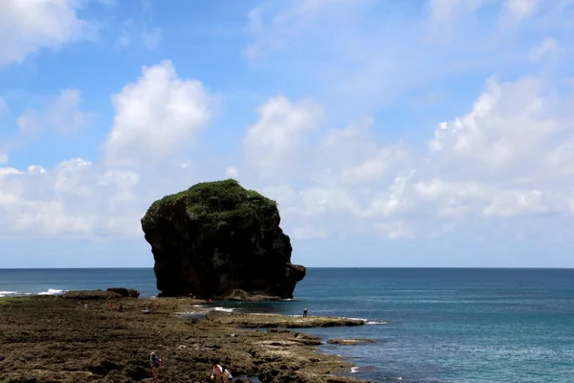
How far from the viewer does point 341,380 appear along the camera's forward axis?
3781cm

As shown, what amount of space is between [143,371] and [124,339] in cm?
1417

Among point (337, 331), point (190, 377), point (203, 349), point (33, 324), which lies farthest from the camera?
point (337, 331)

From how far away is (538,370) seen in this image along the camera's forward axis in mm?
47000

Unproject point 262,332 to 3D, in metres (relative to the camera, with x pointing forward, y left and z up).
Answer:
(58.66, 2.40, -13.87)

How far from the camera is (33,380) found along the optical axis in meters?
30.3

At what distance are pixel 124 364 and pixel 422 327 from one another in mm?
44908

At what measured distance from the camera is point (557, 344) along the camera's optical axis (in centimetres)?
6116

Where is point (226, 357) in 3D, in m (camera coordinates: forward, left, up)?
(42.25, 4.30, -11.75)

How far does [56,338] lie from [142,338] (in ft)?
21.9

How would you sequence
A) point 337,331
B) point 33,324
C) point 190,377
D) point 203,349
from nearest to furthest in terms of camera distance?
1. point 190,377
2. point 203,349
3. point 33,324
4. point 337,331

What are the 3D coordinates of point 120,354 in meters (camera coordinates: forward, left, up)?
(38.84, 10.86, -10.62)

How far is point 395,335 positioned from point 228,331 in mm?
18177

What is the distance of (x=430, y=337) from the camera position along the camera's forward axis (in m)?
63.5

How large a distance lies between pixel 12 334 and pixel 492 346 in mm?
43212

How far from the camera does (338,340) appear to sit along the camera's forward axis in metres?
56.4

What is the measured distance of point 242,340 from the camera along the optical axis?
5250 centimetres

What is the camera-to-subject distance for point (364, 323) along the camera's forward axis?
243ft

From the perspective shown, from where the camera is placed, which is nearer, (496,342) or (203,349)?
(203,349)

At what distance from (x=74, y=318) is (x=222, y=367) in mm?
29577

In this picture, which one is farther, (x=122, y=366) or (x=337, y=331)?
(x=337, y=331)

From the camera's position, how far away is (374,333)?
212 feet

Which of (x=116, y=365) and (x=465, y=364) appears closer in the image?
(x=116, y=365)
